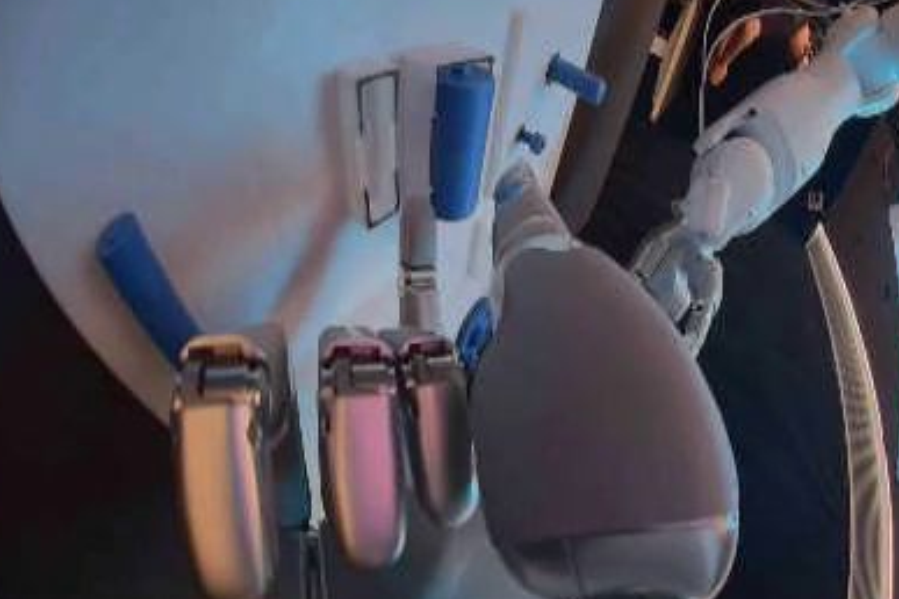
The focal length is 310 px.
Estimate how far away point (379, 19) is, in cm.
9.8
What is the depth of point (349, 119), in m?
0.105
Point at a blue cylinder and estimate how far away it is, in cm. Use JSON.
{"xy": [463, 94], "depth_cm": 11.8}
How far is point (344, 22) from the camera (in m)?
0.088
